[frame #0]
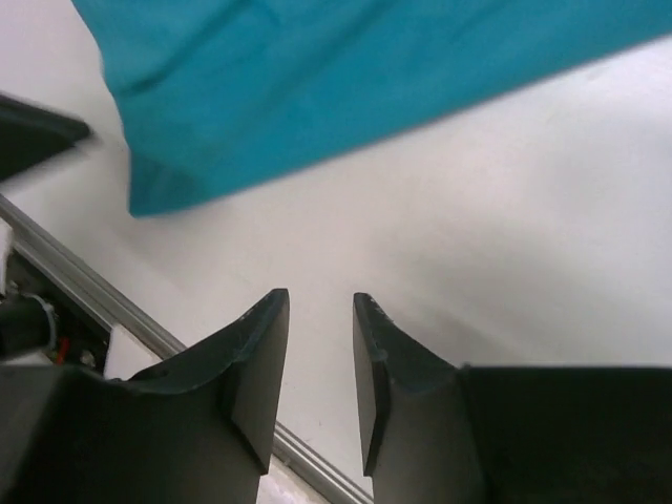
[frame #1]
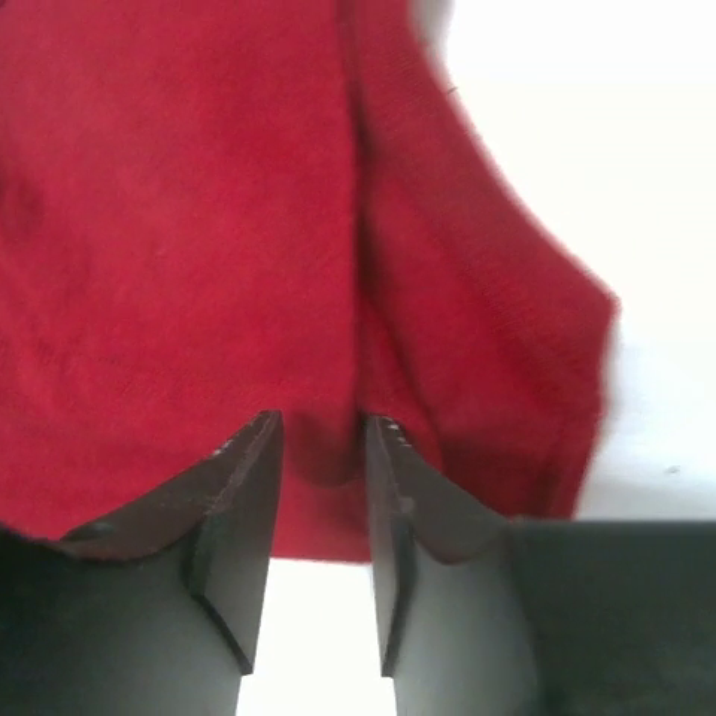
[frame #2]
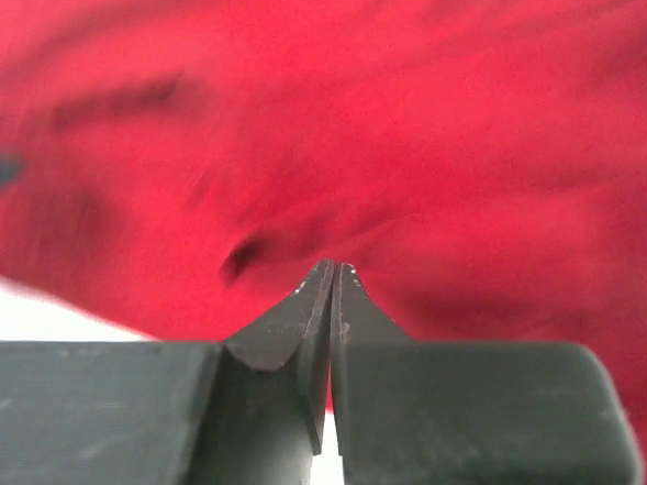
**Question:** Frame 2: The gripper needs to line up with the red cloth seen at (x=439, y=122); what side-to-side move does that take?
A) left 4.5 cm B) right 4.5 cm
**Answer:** B

